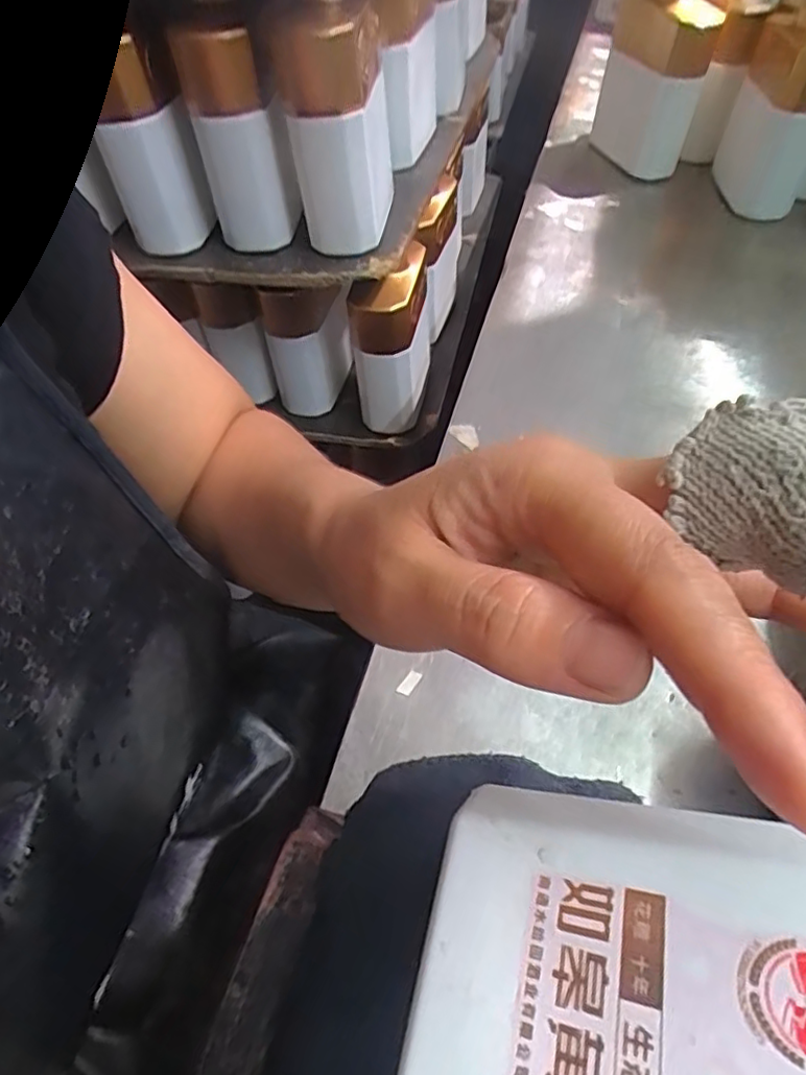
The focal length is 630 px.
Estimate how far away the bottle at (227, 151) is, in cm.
43.8
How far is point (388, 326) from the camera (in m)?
0.543
